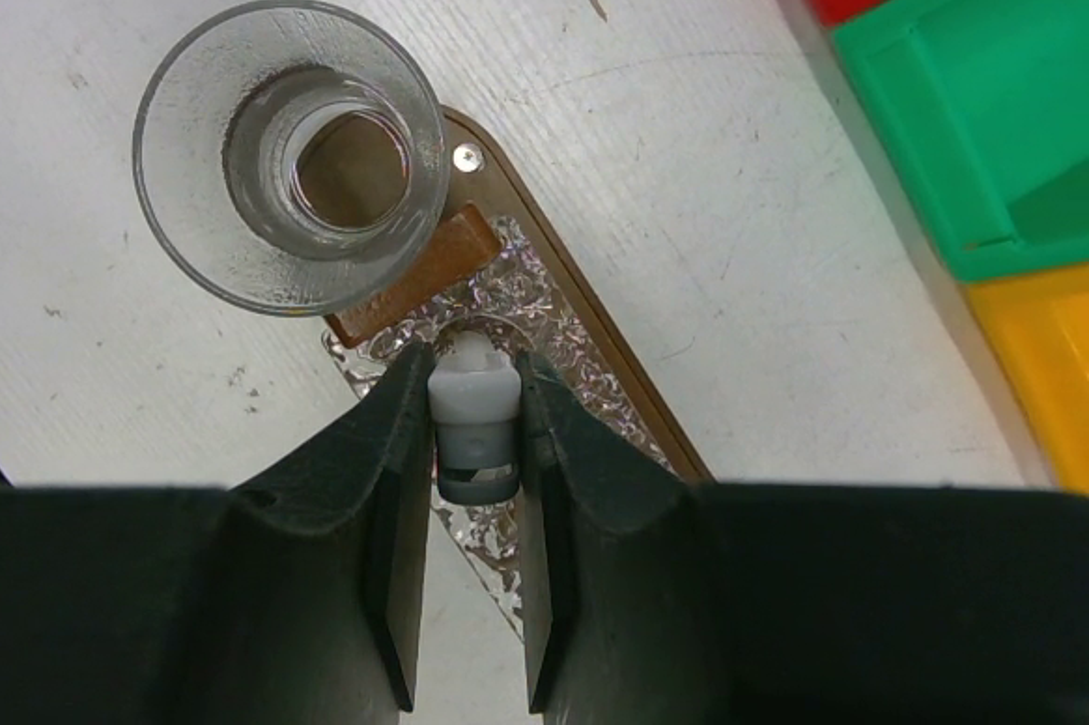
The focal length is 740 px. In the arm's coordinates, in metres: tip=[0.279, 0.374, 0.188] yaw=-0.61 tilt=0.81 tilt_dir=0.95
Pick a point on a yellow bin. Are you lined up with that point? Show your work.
Yellow bin: at (1033, 314)
Going straight down, the gripper lands at: (472, 366)
Error right in the picture ≈ 0.224 m
Error up in the picture ≈ -0.005 m, ignoring height (the point only appears above the landing spot because of the viewpoint)
Picture right, in the arm's axes = (cos(yaw), sin(yaw)) = (cos(-0.61), sin(-0.61)) = (0.820, -0.573)
Picture up, in the arm's axes = (-sin(yaw), cos(yaw)) = (0.573, 0.820)
Move = error right * picture right + error up * picture up = 0.224 * (0.820, -0.573) + (-0.005) * (0.573, 0.820) = (0.181, -0.132) m
New position = tip + move = (0.279, 0.374) + (0.181, -0.132) = (0.460, 0.242) m
Length of the move = sqrt(0.181^2 + (-0.132)^2) = 0.224 m
Lined up (within 0.02 m)? 0.224 >= 0.02, so no
